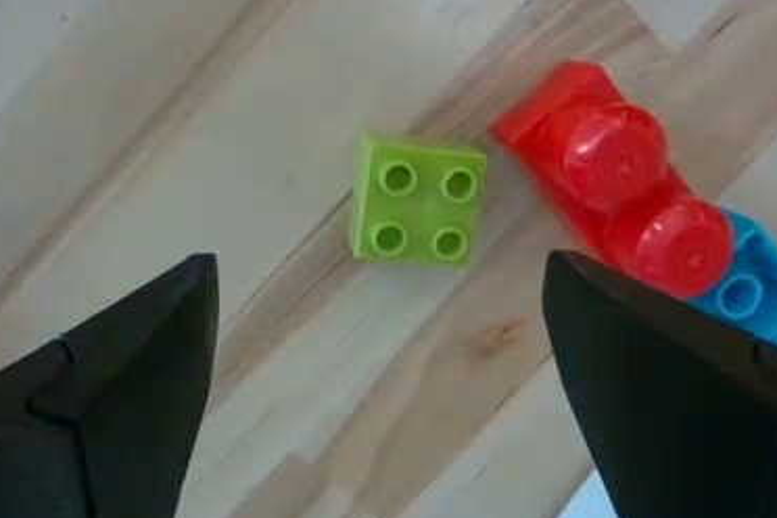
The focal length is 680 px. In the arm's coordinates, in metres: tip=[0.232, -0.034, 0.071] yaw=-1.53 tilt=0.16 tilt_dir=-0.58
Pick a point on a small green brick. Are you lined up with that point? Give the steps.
Small green brick: at (418, 203)
Going straight down, the gripper lands at: (334, 160)
Error right in the image ≈ 0.021 m
Error up in the image ≈ -0.007 m
Image right, in the arm's axes = (cos(yaw), sin(yaw)) = (cos(-1.53), sin(-1.53)) = (0.041, -0.999)
Image up, in the arm's axes = (-sin(yaw), cos(yaw)) = (0.999, 0.041)
Move = error right × image right + error up × image up = 0.021 × (0.041, -0.999) + (-0.007) × (0.999, 0.041) = (-0.006, -0.021) m
Goal = tip + move = (0.232, -0.034) + (-0.006, -0.021) = (0.226, -0.055) m
Distance to move = √((-0.006)² + (-0.021)²) = 0.022 m
Lined up (within 0.02 m)? 0.022 ≥ 0.02, so no
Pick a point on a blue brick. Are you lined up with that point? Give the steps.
Blue brick: at (771, 299)
Going straight down, the gripper lands at: (334, 160)
Error right in the image ≈ 0.125 m
Error up in the image ≈ -0.038 m
Image right, in the arm's axes = (cos(yaw), sin(yaw)) = (cos(-1.53), sin(-1.53)) = (0.041, -0.999)
Image up, in the arm's axes = (-sin(yaw), cos(yaw)) = (0.999, 0.041)
Move = error right × image right + error up × image up = 0.125 × (0.041, -0.999) + (-0.038) × (0.999, 0.041) = (-0.033, -0.126) m
Goal = tip + move = (0.232, -0.034) + (-0.033, -0.126) = (0.199, -0.160) m
Distance to move = √((-0.033)² + (-0.126)²) = 0.130 m
Lined up (within 0.02 m)? 0.130 ≥ 0.02, so no
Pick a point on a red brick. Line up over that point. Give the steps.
Red brick: at (613, 176)
Going straight down, the gripper lands at: (334, 160)
Error right in the image ≈ 0.064 m
Error up in the image ≈ 0.003 m
Image right, in the arm's axes = (cos(yaw), sin(yaw)) = (cos(-1.53), sin(-1.53)) = (0.041, -0.999)
Image up, in the arm's axes = (-sin(yaw), cos(yaw)) = (0.999, 0.041)
Move = error right × image right + error up × image up = 0.064 × (0.041, -0.999) + 0.003 × (0.999, 0.041) = (0.006, -0.064) m
Goal = tip + move = (0.232, -0.034) + (0.006, -0.064) = (0.238, -0.098) m
Distance to move = √(0.006² + (-0.064)²) = 0.064 m
Lined up already (within 0.02 m)? 0.064 ≥ 0.02, so no
